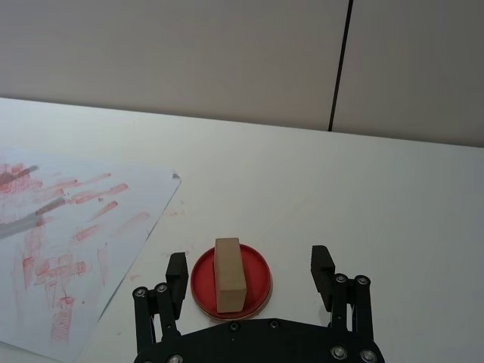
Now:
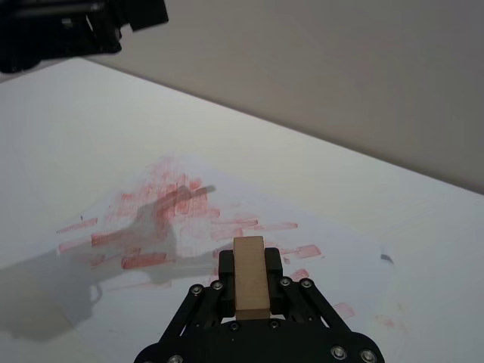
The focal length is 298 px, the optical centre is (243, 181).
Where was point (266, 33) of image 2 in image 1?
[57, 31]
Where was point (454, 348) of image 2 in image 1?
[216, 213]
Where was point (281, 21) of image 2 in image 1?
[65, 18]
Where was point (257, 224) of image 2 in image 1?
[76, 182]
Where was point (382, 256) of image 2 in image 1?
[173, 176]
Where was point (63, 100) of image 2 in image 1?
out of view
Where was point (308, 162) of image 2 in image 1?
[121, 130]
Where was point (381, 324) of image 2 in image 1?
[169, 216]
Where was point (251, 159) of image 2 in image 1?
[71, 138]
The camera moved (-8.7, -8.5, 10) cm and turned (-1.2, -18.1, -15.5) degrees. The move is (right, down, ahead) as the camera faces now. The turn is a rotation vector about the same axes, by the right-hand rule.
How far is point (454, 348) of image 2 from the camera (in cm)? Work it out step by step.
Same point in image 1: (216, 213)
Lens distortion: small
Without the rotation = (216, 213) rotated by (1.2, 18.1, 15.5) degrees = (303, 212)
Shift in x = 303 − 454 = -151 px
Pixels from centre = 303 − 243 = 60 px
Depth = (focal length × move right − pixels from centre × move ahead) ÷ shift = (298 × (-8.7) − 60 × 10) ÷ (-151) = (-2592.6 − 600) ÷ (-151) = -3192.6 ÷ (-151) = 21.1 cm
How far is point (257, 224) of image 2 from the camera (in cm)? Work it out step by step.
Same point in image 1: (76, 182)
Lens distortion: small
Without the rotation = (76, 182) rotated by (1.2, 18.1, 15.5) degrees = (189, 148)
Shift in y = 148 − 224 = -76 px
Pixels from centre = 148 − 181 = -33 px
Depth = (focal length × move down − pixels from centre × move ahead) ÷ shift = (298 × (-8.5) − (-33) × 10) ÷ (-76) = (-2533 − (-330)) ÷ (-76) = -2203 ÷ (-76) = 29.0 cm
